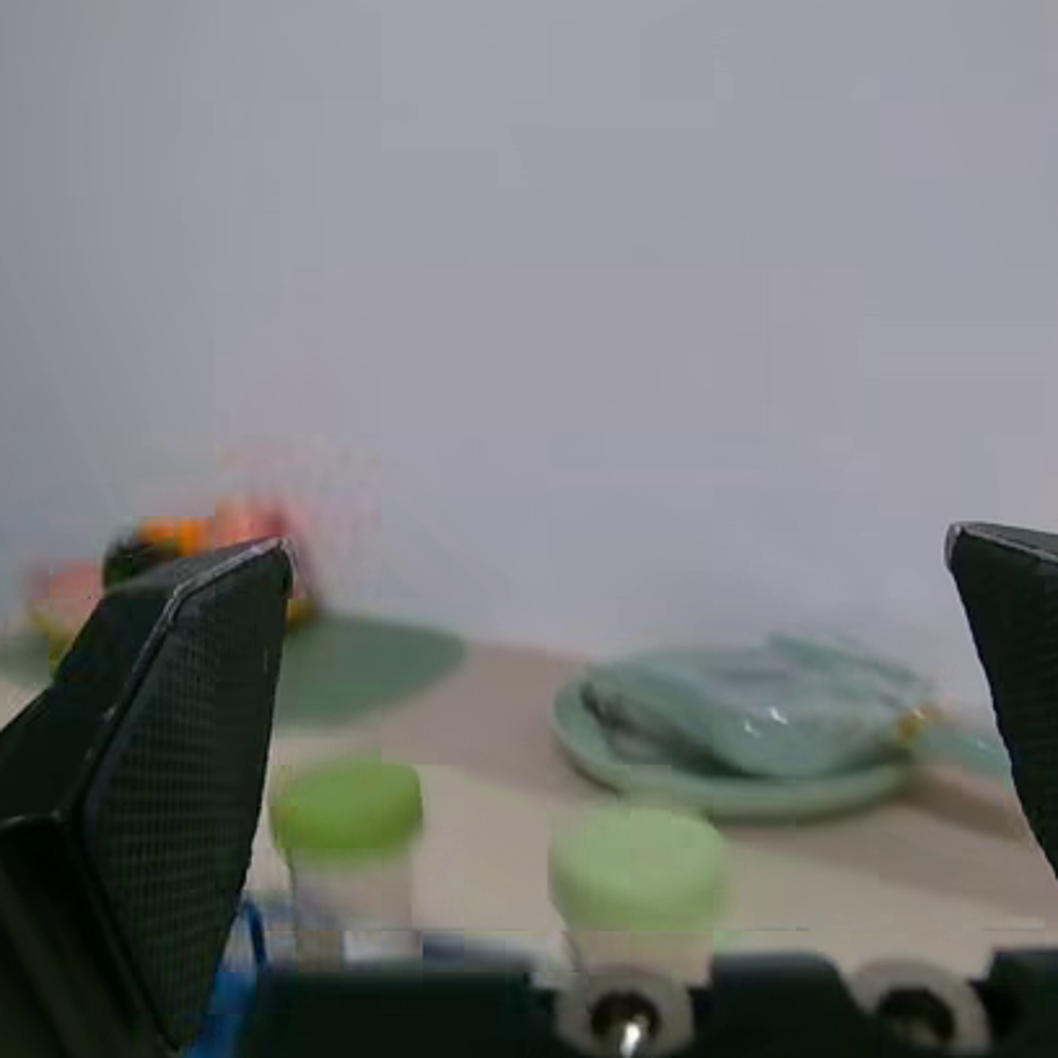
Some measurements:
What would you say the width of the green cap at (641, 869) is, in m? Around 0.033 meters.
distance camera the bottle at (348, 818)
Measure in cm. Around 21.9 centimeters.
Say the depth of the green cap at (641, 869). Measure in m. Around 0.193 meters.
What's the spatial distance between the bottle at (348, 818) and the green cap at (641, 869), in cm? Around 6.5 centimeters.
